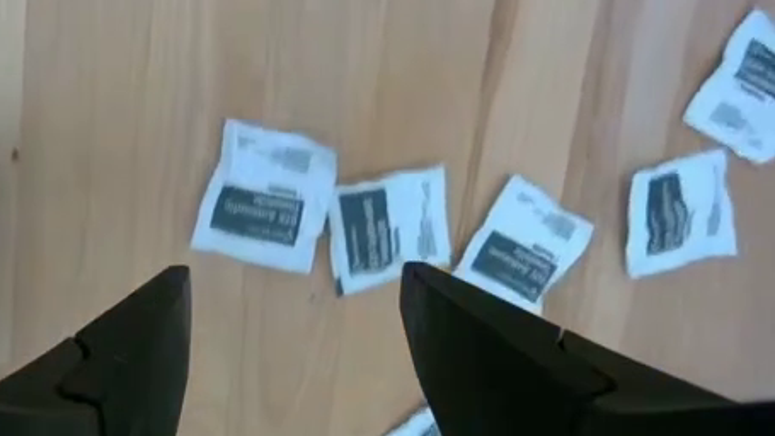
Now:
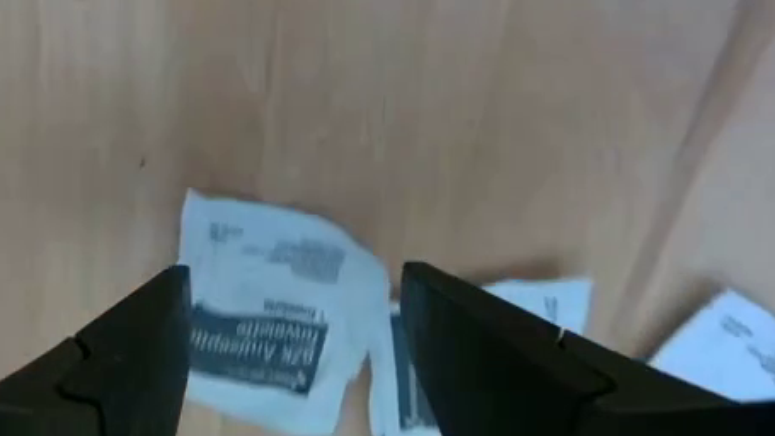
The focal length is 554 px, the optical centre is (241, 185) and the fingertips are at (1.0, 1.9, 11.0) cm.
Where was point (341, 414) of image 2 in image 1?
[314, 261]
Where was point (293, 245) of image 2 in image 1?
[282, 150]
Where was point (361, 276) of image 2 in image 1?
[321, 168]
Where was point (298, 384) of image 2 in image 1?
[289, 238]
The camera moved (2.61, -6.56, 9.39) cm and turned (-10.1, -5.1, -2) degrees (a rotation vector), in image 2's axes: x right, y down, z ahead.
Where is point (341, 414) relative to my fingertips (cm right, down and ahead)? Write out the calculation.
Match in image 1: (314, 261)
Lens distortion: small
With the camera's turn undone = (314, 261) rotated by (10.1, 5.1, 2) degrees = (363, 167)
Disparity in y = 167 - 414 = -247 px
Pixels from centre = 167 - 185 = -18 px
Depth = (focal length * move down - pixels from centre * move ahead) / disparity = (554 * (-6.56) - (-18) * 9.39) / (-247) = (-3634.24 - (-169.02)) / (-247) = -3465.22 / (-247) = 14.0 cm
Right of the camera = (x - centre x) * depth / focal length = (341 - 241) * 14.0 / 554 = 2.5 cm
Down from the camera = (y - centre y) * depth / focal length = (414 - 185) * 14.0 / 554 = 5.8 cm
From the fingertips = (right, down, depth) - fingertips = (2.5, 5.8, 14.0) - (1.0, 1.9, 11.0) = (1.5, 3.9, 3.0) cm
Would the fingertips close on that exact spot? no
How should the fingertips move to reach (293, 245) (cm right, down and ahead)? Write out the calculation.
Match in image 1: (282, 150)
Lens distortion: small
With the camera's turn undone = (282, 150) rotated by (10.1, 5.1, 2) degrees = (337, 51)
Disparity in y = 51 - 245 = -194 px
Pixels from centre = 51 - 185 = -134 px
Depth = (focal length * move down - pixels from centre * move ahead) / disparity = (554 * (-6.56) - (-134) * 9.39) / (-194) = (-3634.24 - (-1258.26)) / (-194) = -2375.98 / (-194) = 12.2 cm
Right of the camera = (x - centre x) * depth / focal length = (293 - 241) * 12.2 / 554 = 1.1 cm
Down from the camera = (y - centre y) * depth / focal length = (245 - 185) * 12.2 / 554 = 1.3 cm
From the fingertips = (right, down, depth) - fingertips = (1.1, 1.3, 12.2) - (1.0, 1.9, 11.0) = (0.1, -0.6, 1.2) cm
Would the fingertips close on that exact spot? maybe
